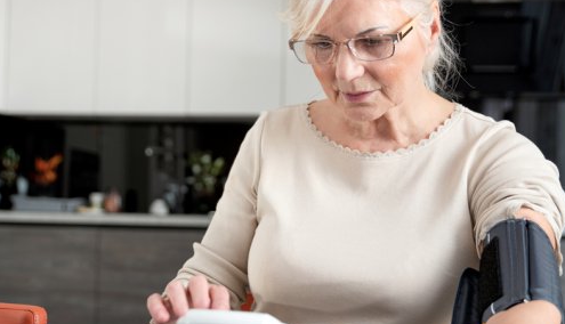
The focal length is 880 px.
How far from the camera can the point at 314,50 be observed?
52.7 inches

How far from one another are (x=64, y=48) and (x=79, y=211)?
0.86 m

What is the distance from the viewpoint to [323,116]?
155 cm

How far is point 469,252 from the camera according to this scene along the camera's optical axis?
1.33 metres

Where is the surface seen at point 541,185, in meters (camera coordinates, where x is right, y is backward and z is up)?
(0.35, -1.20, -0.03)

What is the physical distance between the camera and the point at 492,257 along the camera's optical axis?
1.04 m

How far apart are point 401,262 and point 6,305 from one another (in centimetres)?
68

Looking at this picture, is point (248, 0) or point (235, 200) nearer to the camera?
point (235, 200)

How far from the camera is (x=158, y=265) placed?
4209 mm

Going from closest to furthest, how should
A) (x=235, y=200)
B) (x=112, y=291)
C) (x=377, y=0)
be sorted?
(x=377, y=0) → (x=235, y=200) → (x=112, y=291)

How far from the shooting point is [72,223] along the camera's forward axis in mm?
4319

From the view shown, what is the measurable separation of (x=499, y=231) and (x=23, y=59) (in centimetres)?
392

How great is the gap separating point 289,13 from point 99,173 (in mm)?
3660

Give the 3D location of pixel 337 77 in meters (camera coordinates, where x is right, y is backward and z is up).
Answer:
(0.08, -1.32, 0.13)

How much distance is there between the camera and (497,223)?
1.09 m

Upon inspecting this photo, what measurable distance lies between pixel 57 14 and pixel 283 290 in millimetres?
3539

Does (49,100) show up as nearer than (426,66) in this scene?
No

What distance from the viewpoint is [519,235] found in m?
1.02

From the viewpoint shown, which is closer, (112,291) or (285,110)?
(285,110)

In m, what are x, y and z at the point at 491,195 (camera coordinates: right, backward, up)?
(0.30, -1.26, -0.05)

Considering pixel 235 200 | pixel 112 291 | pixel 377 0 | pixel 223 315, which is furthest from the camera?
pixel 112 291

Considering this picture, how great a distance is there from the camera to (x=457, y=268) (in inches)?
52.1

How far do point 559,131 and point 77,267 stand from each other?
241cm
